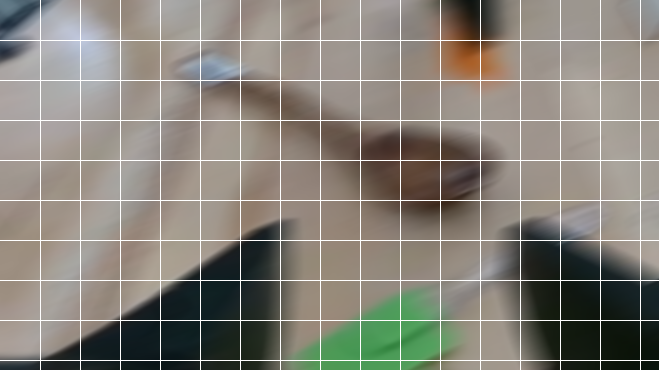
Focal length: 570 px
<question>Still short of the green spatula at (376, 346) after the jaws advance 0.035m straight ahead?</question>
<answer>yes</answer>
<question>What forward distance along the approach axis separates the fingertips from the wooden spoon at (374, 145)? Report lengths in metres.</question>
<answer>0.198m</answer>
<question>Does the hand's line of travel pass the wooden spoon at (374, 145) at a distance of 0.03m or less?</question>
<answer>no</answer>
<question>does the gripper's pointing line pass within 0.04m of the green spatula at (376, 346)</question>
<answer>no</answer>
